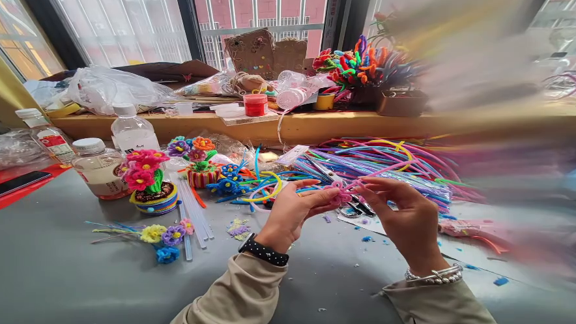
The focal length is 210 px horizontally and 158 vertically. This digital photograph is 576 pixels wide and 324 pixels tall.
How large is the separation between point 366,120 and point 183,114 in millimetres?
502

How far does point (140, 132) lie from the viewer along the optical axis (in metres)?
0.320

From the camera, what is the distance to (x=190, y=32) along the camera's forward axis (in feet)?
2.964

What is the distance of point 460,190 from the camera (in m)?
0.451

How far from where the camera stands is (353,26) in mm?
915

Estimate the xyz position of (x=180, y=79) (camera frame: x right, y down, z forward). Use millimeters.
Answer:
(-475, -482, 856)

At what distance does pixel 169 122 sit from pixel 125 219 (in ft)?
1.232

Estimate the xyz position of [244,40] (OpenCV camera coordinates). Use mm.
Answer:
(-207, -750, 945)

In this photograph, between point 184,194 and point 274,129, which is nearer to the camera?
point 184,194

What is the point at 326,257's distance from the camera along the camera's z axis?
301mm

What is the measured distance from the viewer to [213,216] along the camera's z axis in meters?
0.353

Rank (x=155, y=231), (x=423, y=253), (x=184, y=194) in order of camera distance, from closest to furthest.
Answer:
(x=423, y=253)
(x=155, y=231)
(x=184, y=194)

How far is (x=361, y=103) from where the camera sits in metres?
0.633

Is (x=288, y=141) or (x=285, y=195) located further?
(x=288, y=141)

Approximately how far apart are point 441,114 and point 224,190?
0.596 metres

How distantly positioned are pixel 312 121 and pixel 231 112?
0.213m

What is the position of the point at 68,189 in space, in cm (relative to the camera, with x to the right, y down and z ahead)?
(-46.3, 7.8, 37.7)

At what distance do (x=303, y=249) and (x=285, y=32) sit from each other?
4.006 feet

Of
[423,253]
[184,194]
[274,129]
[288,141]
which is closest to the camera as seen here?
[423,253]

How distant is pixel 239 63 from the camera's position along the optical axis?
1003 millimetres

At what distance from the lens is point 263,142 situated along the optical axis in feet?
2.108

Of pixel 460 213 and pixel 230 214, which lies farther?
pixel 460 213

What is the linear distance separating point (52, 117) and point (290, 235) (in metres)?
0.861
